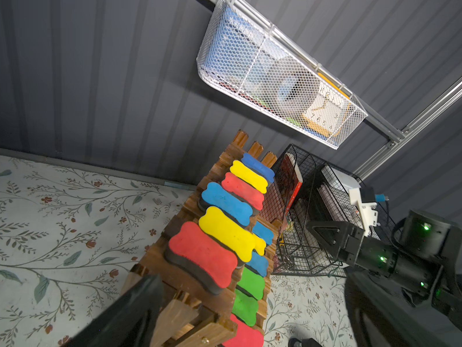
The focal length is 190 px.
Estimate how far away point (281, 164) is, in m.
0.680
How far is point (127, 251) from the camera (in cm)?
41.7
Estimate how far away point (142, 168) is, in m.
0.573
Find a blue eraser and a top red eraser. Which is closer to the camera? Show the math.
Blue eraser: pixel (268, 174), depth ≈ 26.5 cm
Top red eraser: pixel (234, 184), depth ≈ 22.4 cm
Compare the depths: 22.4 < 26.5
Closer: top red eraser
